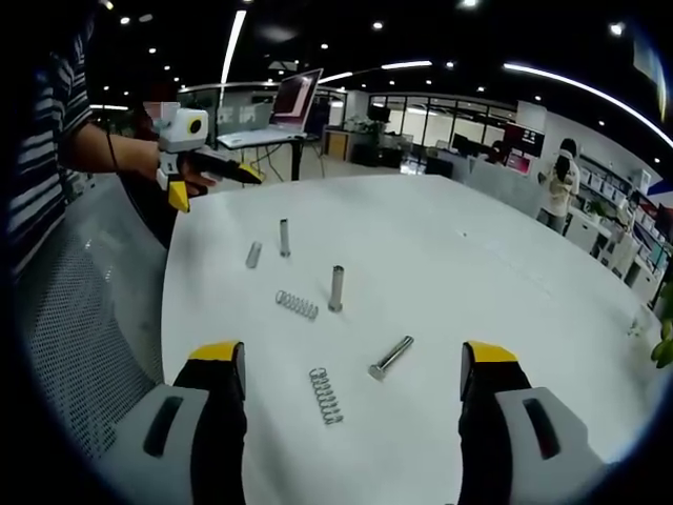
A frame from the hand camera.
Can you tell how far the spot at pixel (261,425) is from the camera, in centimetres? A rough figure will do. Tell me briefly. The spot at pixel (261,425) sits 13 cm from the camera.
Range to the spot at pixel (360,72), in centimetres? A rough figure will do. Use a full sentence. From the look of it, the spot at pixel (360,72) is 440 cm from the camera.
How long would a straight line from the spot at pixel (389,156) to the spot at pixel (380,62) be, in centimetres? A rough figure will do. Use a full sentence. The 3D distance between the spot at pixel (389,156) and the spot at pixel (380,62) comes to 246 cm.
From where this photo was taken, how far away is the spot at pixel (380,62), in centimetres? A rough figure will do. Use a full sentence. From the viewpoint of this photo, the spot at pixel (380,62) is 388 cm away.
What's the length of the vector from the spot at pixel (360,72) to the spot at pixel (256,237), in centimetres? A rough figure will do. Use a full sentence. The 3D distance between the spot at pixel (360,72) and the spot at pixel (256,237) comes to 607 cm.
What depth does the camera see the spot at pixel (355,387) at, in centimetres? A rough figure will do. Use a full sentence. From the viewpoint of this photo, the spot at pixel (355,387) is 17 cm away.
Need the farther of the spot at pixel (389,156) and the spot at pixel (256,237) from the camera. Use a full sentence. Comparing how far the spot at pixel (389,156) and the spot at pixel (256,237) are from the camera, the farther is the spot at pixel (389,156).
